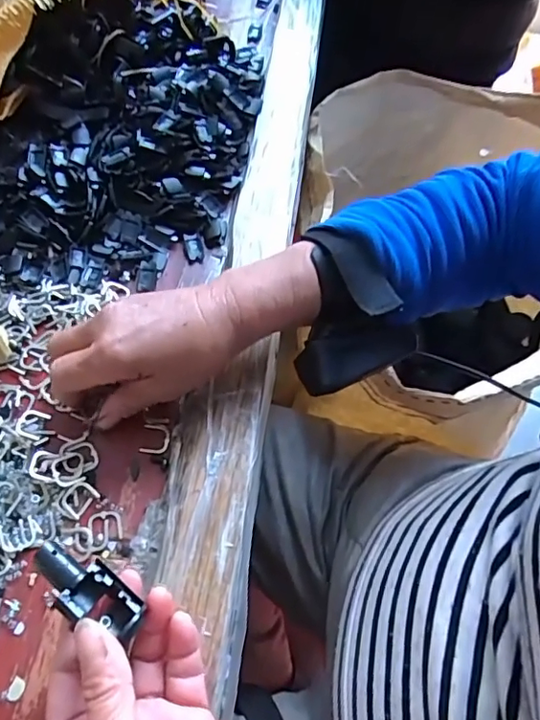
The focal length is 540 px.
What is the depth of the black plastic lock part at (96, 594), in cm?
23.1
